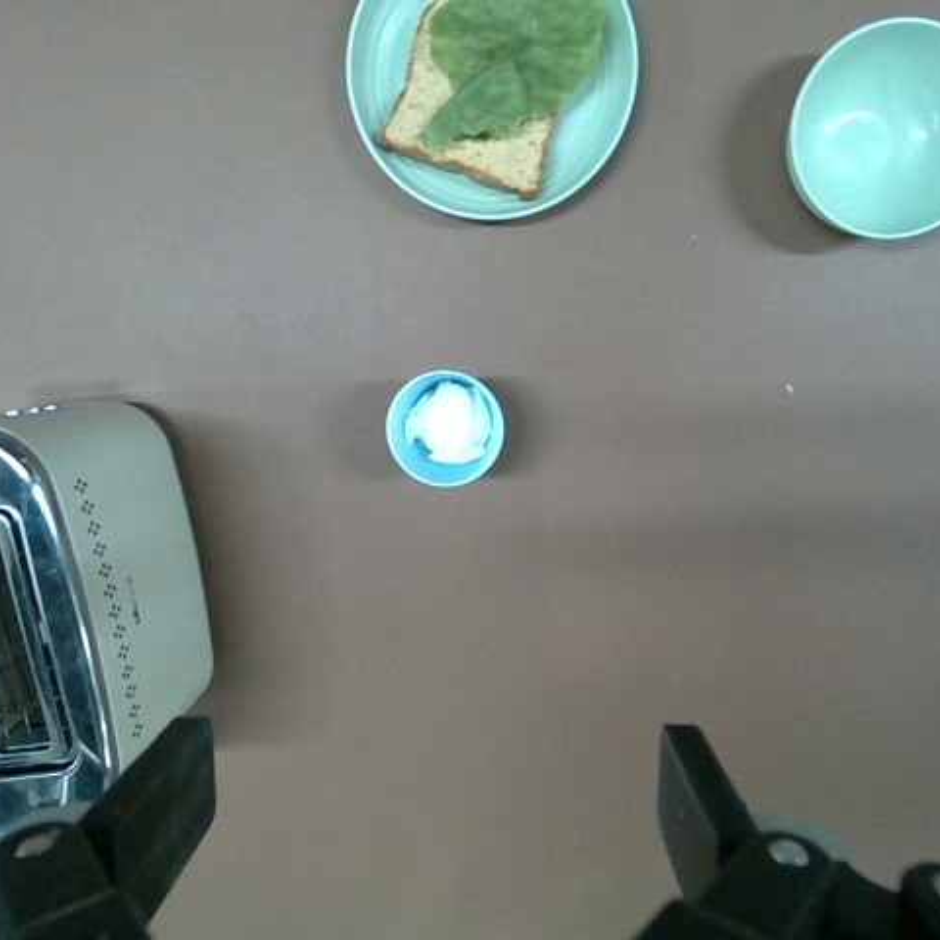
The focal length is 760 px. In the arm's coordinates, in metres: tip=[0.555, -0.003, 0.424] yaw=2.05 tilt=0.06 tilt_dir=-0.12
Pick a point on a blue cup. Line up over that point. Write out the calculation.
Blue cup: at (443, 425)
Spot straight below the gripper: (491, 483)
Gap right in the image ≈ -0.032 m
Gap up in the image ≈ 0.048 m
Image right, in the arm's axes = (cos(yaw), sin(yaw)) = (cos(2.05), sin(2.05)) = (-0.461, 0.887)
Image up, in the arm's axes = (-sin(yaw), cos(yaw)) = (-0.887, -0.461)
Move = gap right * image right + gap up * image up = -0.032 * (-0.461, 0.887) + 0.048 * (-0.887, -0.461) = (-0.028, -0.051) m
Target = tip + move = (0.555, -0.003) + (-0.028, -0.051) = (0.527, -0.054) m
Distance to move = sqrt((-0.028)^2 + (-0.051)^2) = 0.058 m
Lined up to begin with (within 0.02 m)? 0.058 >= 0.02, so no
